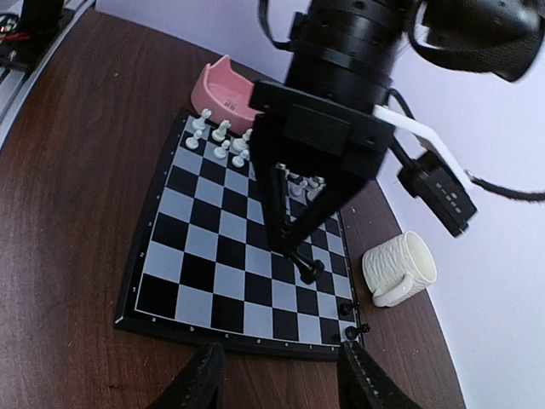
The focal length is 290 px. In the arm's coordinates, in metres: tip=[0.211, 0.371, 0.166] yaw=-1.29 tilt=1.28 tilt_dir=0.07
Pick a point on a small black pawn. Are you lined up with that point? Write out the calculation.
Small black pawn: pixel (351, 332)
Where the gripper would land if lowered straight down: (170, 391)
Offset right in the image: about 0.189 m
Offset up in the image: about 0.085 m
Image right, in the arm's axes = (cos(yaw), sin(yaw)) = (cos(-1.29), sin(-1.29)) = (0.277, -0.961)
Image up, in the arm's axes = (-sin(yaw), cos(yaw)) = (0.961, 0.277)
Move = offset right * image right + offset up * image up = 0.189 * (0.277, -0.961) + 0.085 * (0.961, 0.277) = (0.134, -0.158) m
Goal = tip + move = (0.211, 0.371) + (0.134, -0.158) = (0.345, 0.213) m
Distance to move = sqrt(0.134^2 + (-0.158)^2) = 0.207 m
Lined up (within 0.02 m)? 0.207 >= 0.02, so no
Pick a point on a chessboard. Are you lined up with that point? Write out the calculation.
Chessboard: pixel (205, 280)
Where the gripper would land if lowered straight down: (170, 391)
Offset right in the image: about 0.010 m
Offset up in the image: about 0.098 m
Image right, in the arm's axes = (cos(yaw), sin(yaw)) = (cos(-1.29), sin(-1.29)) = (0.277, -0.961)
Image up, in the arm's axes = (-sin(yaw), cos(yaw)) = (0.961, 0.277)
Move = offset right * image right + offset up * image up = 0.010 * (0.277, -0.961) + 0.098 * (0.961, 0.277) = (0.097, 0.018) m
Goal = tip + move = (0.211, 0.371) + (0.097, 0.018) = (0.308, 0.389) m
Distance to move = sqrt(0.097^2 + 0.018^2) = 0.099 m
Lined up (within 0.02 m)? 0.099 >= 0.02, so no
